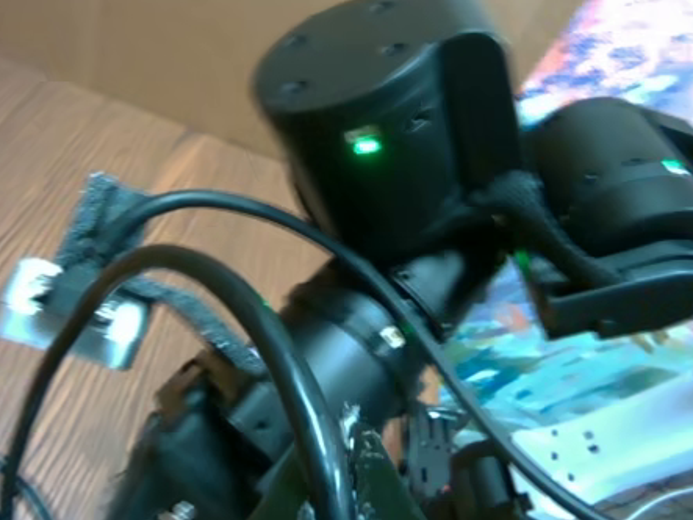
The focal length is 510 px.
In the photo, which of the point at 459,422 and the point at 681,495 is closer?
the point at 459,422

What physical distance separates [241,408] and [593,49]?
0.78m

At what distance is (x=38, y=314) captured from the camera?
0.14 m

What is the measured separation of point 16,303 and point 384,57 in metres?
0.12

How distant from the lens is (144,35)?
719mm

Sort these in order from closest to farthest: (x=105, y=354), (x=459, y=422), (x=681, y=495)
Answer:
(x=105, y=354)
(x=459, y=422)
(x=681, y=495)

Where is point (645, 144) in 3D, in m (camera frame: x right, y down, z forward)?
(0.106, -0.041, 0.179)

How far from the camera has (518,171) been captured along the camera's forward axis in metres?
0.16

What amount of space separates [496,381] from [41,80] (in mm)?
1167

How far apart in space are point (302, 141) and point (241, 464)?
97mm

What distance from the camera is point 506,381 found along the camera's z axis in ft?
4.30

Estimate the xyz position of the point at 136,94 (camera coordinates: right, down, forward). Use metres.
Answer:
(-0.323, -0.254, 0.780)

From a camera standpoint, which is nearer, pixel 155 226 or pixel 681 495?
pixel 155 226

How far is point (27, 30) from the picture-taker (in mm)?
720

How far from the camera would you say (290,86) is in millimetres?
138

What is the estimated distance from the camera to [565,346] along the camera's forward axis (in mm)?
1202

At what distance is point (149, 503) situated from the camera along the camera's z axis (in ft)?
0.48

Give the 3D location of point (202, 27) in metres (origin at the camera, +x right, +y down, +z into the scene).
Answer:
(-0.201, -0.325, 0.709)

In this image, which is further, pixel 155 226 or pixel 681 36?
pixel 681 36

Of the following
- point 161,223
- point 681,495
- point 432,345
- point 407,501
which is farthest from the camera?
point 681,495

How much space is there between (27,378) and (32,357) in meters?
0.02

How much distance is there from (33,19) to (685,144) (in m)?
0.82

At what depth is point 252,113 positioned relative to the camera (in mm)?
797
